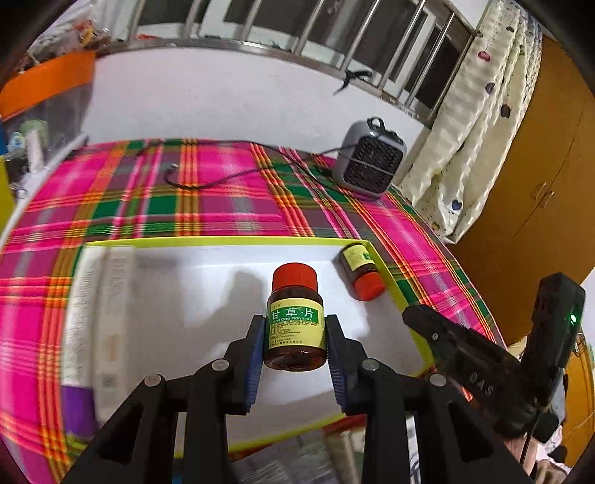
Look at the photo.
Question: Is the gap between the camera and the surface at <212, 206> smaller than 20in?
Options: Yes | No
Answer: Yes

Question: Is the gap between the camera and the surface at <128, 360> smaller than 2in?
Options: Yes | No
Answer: No

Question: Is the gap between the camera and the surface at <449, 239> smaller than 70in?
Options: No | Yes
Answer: Yes

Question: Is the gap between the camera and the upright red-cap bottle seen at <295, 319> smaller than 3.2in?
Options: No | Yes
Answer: No

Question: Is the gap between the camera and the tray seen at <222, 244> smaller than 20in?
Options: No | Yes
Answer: Yes

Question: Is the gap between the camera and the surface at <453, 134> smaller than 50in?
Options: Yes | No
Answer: Yes

